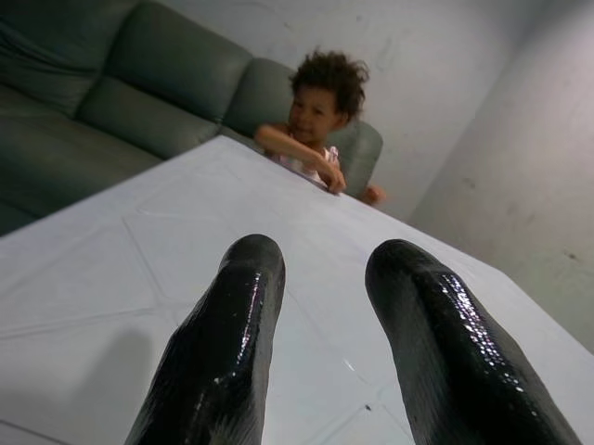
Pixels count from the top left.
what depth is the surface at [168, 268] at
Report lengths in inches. 10.5 in
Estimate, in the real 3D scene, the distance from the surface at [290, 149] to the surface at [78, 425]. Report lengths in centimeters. 77.7 cm
